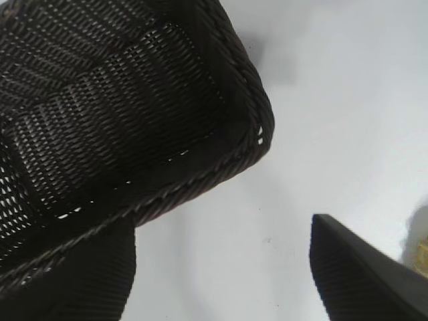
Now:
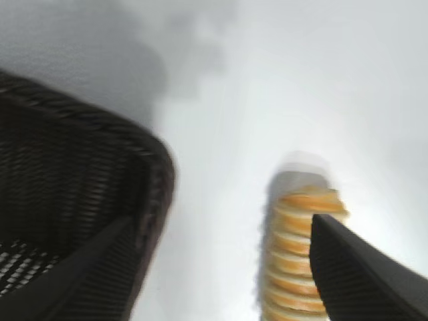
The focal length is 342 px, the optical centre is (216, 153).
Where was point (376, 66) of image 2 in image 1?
out of view
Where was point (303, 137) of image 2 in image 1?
out of view
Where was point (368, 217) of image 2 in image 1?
out of view
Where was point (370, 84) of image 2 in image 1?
out of view
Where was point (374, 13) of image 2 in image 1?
out of view
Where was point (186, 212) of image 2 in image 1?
hidden
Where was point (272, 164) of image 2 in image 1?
out of view
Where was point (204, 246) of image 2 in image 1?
hidden
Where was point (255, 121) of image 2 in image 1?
out of view
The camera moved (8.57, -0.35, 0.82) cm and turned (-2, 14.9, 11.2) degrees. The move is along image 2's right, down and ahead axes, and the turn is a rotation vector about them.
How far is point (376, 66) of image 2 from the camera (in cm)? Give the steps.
In image 1: out of view, so can't triangulate
Depth by eye ≈ 32.9 cm
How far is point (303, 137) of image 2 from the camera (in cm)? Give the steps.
In image 1: out of view, so can't triangulate
Depth by eye ≈ 33.4 cm
